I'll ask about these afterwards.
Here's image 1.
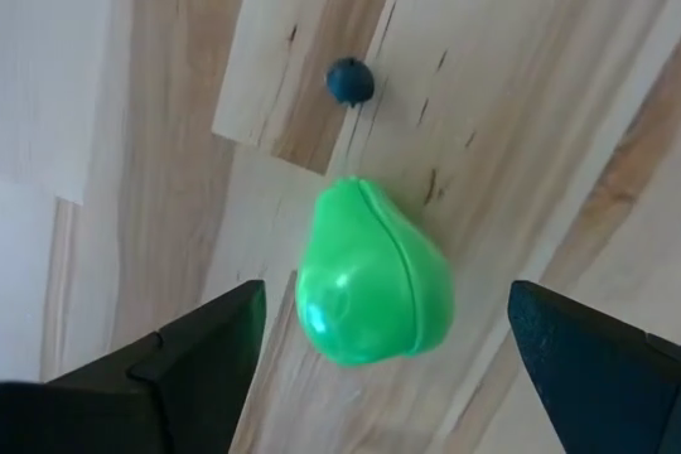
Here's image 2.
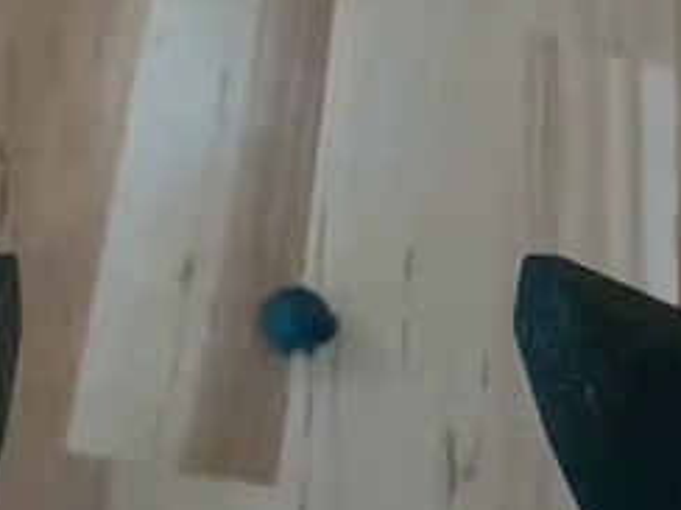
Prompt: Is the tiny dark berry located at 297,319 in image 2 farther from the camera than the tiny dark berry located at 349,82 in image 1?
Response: Yes.

